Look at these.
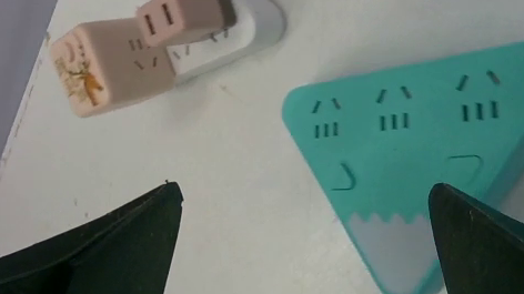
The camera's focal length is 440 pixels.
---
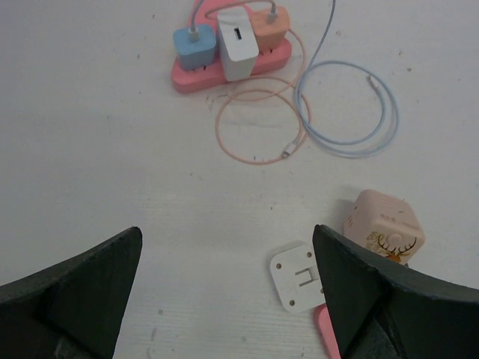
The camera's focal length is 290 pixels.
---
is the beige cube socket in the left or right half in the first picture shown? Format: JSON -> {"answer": "left"}
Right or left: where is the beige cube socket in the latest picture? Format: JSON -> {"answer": "right"}
